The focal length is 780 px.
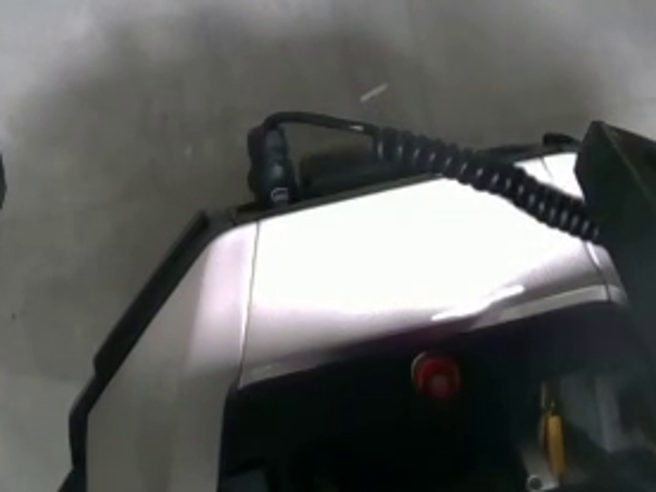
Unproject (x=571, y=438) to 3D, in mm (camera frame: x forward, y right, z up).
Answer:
(622, 181, -145)

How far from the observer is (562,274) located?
0.50 metres

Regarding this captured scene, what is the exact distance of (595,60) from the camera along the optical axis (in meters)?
0.74

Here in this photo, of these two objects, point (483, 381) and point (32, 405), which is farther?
point (32, 405)

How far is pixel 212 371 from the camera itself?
1.545 feet

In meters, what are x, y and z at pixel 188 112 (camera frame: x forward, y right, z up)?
(0.677, -0.126, 0.119)

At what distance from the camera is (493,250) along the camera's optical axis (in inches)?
19.10

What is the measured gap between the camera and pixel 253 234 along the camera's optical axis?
456 mm

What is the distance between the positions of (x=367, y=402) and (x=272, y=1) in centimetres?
36.5

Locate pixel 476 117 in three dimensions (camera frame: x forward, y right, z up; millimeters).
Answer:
(729, 134, 120)

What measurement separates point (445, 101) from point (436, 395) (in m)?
0.32

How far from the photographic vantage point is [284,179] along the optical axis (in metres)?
0.48

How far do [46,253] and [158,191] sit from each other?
116 mm

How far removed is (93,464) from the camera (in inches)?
19.22

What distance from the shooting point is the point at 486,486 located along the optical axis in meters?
0.56

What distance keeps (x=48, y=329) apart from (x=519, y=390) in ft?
1.36

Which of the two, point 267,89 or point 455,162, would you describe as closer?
point 455,162

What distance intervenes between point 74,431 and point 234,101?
1.063 ft

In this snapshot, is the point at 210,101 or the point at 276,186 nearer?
the point at 276,186

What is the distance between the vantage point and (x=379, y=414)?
0.51 meters

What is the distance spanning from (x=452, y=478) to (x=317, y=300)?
0.18 metres
